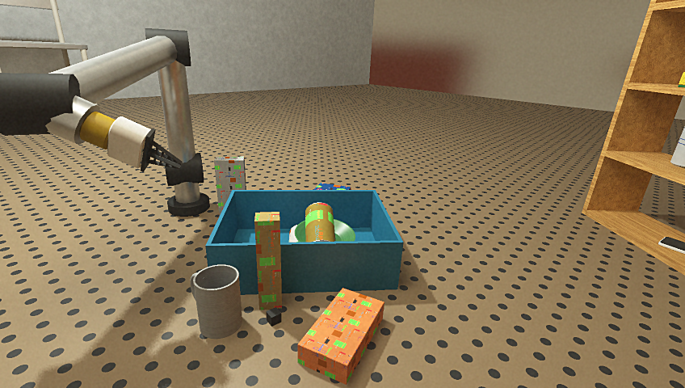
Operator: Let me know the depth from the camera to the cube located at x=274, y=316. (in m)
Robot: From where the picture was taken, the cube located at x=274, y=316 is about 0.660m away.
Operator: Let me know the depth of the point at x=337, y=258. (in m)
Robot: From where the picture was taken, the point at x=337, y=258 is about 0.738m away.
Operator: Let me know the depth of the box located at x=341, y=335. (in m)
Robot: From where the picture was taken, the box located at x=341, y=335 is about 0.595m away.
